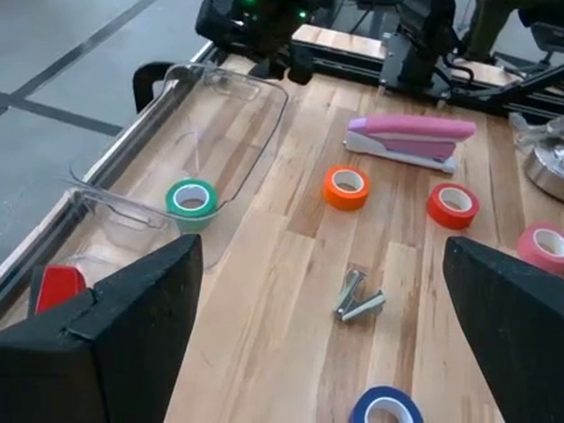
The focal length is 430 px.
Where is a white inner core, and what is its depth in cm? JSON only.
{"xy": [550, 242], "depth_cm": 53.2}
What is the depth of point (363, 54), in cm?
86.1
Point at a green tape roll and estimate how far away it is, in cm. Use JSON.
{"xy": [192, 189], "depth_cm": 53.4}
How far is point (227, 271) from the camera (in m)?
0.484
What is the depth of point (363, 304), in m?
0.448
